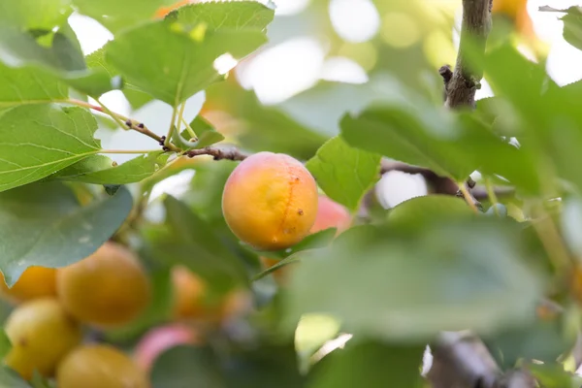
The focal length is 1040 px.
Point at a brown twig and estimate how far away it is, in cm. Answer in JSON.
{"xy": [442, 181], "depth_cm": 59.1}
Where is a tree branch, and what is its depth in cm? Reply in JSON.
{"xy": [217, 153], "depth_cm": 48.7}
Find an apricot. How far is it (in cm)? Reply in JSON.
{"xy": [270, 201], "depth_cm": 45.8}
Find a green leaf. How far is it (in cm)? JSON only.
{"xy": [419, 279], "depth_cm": 31.9}
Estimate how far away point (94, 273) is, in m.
0.588
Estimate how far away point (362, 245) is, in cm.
32.9
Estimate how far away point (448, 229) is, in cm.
33.8
